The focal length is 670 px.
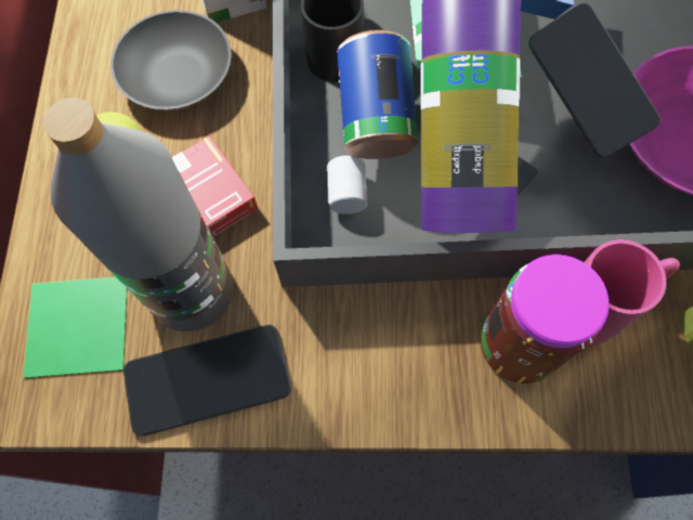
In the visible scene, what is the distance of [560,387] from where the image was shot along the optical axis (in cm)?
64.5

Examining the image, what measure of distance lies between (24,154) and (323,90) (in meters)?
0.405

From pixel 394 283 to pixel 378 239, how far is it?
0.162ft

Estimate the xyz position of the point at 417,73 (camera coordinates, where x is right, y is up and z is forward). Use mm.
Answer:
(82, 215, 775)

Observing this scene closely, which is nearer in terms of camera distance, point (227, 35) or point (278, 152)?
point (278, 152)

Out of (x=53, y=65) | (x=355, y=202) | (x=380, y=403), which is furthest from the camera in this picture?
(x=53, y=65)

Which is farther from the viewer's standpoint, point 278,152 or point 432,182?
point 278,152

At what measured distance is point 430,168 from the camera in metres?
0.606

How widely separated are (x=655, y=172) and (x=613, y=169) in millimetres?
59

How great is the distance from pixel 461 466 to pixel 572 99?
3.292 feet

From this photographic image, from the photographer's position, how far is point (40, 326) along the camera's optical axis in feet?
2.206

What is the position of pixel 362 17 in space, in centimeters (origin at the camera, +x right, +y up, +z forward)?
(1.6, 25.4, 70.7)

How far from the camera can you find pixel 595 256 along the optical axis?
59.1 centimetres

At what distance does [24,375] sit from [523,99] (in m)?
0.600

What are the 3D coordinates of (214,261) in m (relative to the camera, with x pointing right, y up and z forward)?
(-0.117, -0.001, 0.597)

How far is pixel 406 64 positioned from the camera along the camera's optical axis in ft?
2.174

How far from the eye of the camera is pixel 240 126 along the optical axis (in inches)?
29.79

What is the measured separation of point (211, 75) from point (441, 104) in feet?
1.021

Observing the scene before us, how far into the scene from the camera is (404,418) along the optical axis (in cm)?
63.6

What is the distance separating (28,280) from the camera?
693 millimetres

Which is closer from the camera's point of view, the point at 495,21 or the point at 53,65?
the point at 495,21

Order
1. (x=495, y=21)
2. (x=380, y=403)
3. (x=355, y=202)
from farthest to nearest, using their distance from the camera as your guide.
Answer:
1. (x=355, y=202)
2. (x=380, y=403)
3. (x=495, y=21)

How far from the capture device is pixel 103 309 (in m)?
0.678
